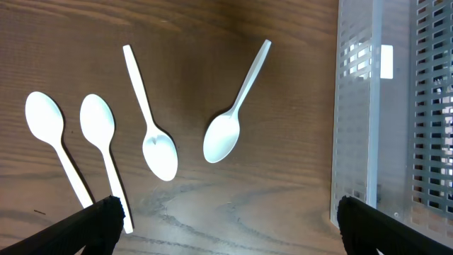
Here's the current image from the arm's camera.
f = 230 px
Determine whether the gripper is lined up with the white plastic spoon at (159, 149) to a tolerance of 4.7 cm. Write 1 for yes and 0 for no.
0
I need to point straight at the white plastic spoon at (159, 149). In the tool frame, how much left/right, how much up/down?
Left: 82 mm and down: 73 mm.
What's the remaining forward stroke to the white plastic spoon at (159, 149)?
165 mm.
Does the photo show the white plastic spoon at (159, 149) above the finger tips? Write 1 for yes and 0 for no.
1.
